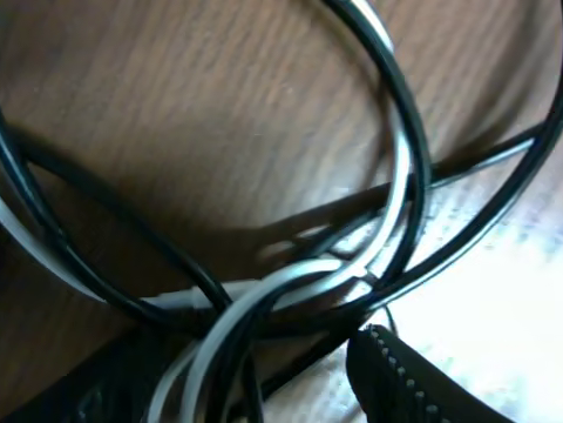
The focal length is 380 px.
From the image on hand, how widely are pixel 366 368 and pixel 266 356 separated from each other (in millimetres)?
33

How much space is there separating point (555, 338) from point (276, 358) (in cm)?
8.6

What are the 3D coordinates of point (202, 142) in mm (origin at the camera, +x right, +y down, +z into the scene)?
(-20, -17, 93)

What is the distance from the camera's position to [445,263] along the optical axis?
98 mm

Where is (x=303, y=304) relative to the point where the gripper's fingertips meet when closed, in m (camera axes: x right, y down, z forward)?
(0.012, -0.010, 0.004)

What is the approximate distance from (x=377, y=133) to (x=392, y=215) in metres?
0.022

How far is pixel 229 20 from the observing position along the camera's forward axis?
0.296 ft

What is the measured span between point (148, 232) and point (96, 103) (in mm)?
33

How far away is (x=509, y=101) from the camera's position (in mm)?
106

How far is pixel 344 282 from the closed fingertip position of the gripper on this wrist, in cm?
2.9

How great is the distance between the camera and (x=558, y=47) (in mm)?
107

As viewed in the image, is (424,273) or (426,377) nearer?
(426,377)

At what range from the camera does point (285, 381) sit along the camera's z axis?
0.099 meters

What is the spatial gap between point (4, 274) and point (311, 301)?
0.076m

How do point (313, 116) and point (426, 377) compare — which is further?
point (313, 116)

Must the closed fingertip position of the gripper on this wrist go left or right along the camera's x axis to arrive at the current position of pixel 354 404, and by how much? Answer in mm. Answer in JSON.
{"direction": "right", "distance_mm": 23}

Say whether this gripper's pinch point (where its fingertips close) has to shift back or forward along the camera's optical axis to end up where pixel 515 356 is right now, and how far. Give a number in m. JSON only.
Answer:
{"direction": "forward", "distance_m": 0.023}

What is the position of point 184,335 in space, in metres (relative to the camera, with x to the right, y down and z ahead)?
(-0.023, 0.030, 0.090)

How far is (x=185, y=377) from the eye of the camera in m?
0.093

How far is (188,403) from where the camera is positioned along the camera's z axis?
8.8 centimetres

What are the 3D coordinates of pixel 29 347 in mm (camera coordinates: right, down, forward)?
(-64, 34, 92)

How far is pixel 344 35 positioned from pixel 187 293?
2.94 inches

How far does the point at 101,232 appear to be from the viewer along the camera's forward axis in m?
0.091

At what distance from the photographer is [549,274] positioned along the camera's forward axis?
0.116m
